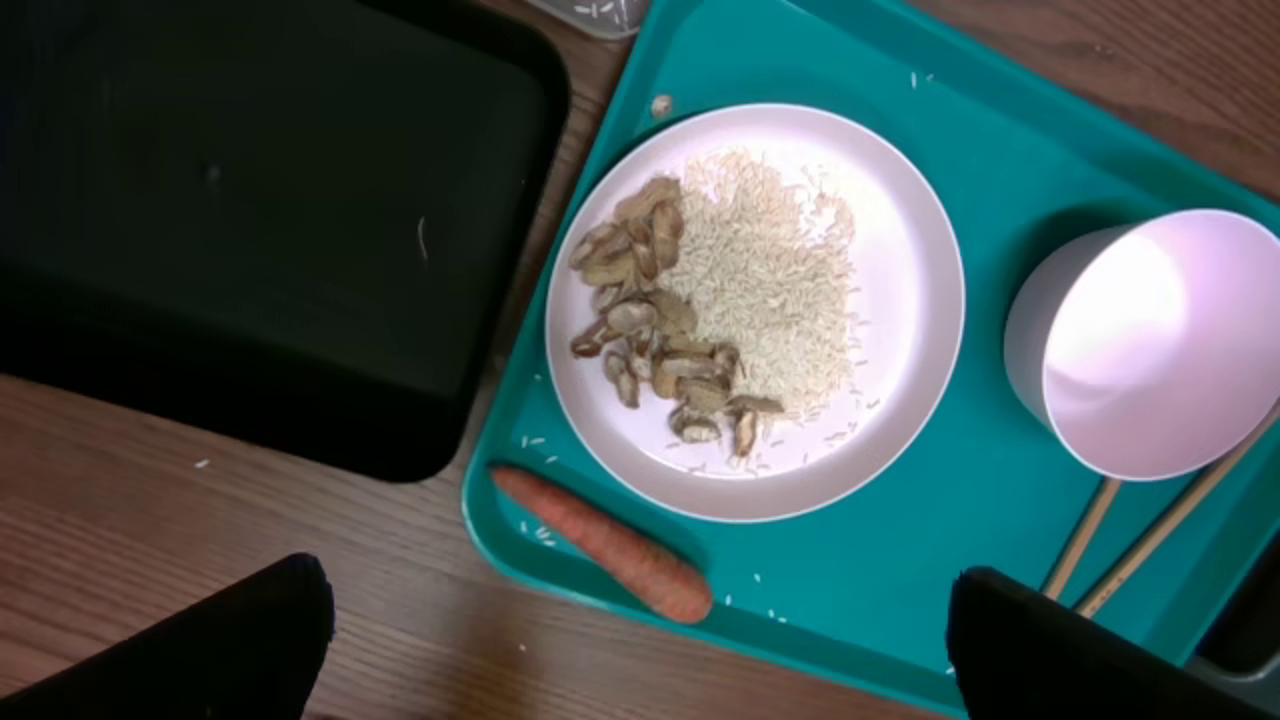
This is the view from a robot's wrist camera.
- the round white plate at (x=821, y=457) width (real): 18.7 cm
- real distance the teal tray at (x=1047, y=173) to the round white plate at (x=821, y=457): 16.9 cm
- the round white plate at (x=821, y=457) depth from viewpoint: 32.1 cm
